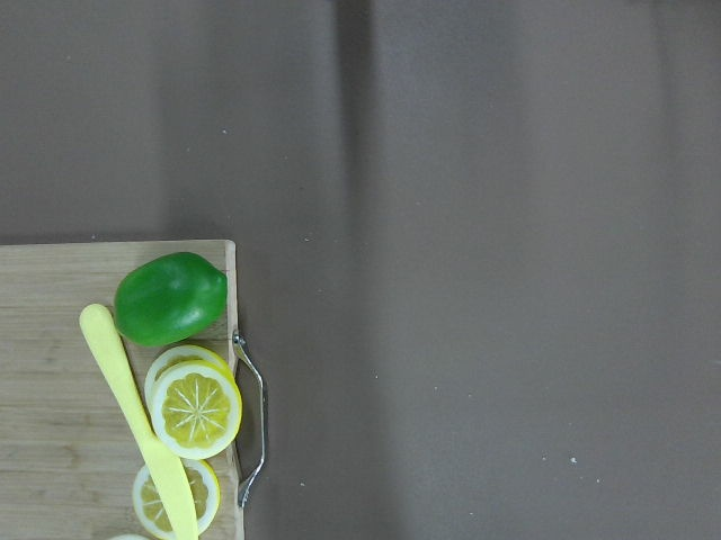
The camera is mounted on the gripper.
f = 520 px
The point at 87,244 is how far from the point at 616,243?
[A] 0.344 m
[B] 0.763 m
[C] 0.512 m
A
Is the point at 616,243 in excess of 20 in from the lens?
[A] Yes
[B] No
B
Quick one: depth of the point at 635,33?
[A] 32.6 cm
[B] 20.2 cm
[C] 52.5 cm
A
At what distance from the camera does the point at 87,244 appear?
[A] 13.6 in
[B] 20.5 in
A
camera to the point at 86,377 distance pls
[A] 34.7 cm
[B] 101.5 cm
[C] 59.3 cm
A
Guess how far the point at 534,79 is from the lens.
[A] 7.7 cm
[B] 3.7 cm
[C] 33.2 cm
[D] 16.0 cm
C
